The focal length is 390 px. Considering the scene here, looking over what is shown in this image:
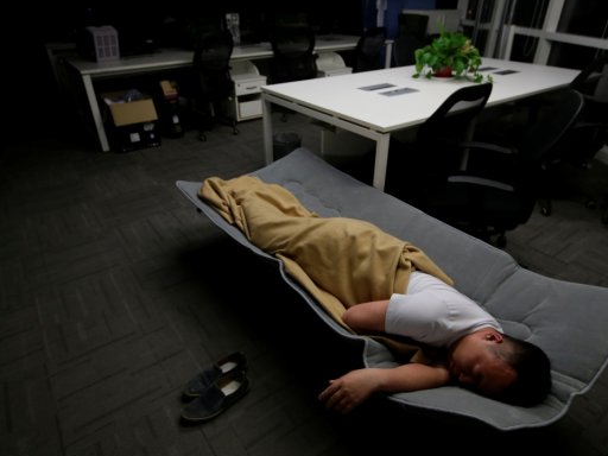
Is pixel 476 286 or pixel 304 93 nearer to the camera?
pixel 476 286

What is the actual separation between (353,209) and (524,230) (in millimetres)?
1354

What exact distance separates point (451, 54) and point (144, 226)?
2511 mm

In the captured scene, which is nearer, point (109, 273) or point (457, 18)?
point (109, 273)

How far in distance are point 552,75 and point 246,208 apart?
291 centimetres

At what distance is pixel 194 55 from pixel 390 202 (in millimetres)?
2903

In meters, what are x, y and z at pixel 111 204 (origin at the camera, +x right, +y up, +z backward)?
(-1.41, 0.17, -2.84)

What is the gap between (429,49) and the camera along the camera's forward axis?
2.93m

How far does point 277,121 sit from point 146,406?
12.1ft

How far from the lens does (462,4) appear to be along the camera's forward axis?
17.8 ft

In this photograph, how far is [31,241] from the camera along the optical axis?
2423 millimetres

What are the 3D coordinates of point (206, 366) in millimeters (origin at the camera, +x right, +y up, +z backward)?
(-409, -579, -1610)

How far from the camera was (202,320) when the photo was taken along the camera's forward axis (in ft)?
6.01

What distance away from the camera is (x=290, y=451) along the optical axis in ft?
4.32

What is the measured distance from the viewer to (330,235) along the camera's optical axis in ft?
4.96

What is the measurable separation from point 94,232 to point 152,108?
1678mm

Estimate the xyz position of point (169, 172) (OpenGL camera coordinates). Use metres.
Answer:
(-1.16, 0.47, -3.33)

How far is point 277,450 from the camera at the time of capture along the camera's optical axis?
1.32 metres

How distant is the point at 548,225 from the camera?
8.55 feet

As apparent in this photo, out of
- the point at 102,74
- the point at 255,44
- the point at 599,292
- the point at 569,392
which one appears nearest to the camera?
the point at 569,392

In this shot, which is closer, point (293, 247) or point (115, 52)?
point (293, 247)

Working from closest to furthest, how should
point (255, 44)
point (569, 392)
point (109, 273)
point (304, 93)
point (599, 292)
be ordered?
1. point (569, 392)
2. point (599, 292)
3. point (109, 273)
4. point (304, 93)
5. point (255, 44)

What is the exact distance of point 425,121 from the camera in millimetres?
1920
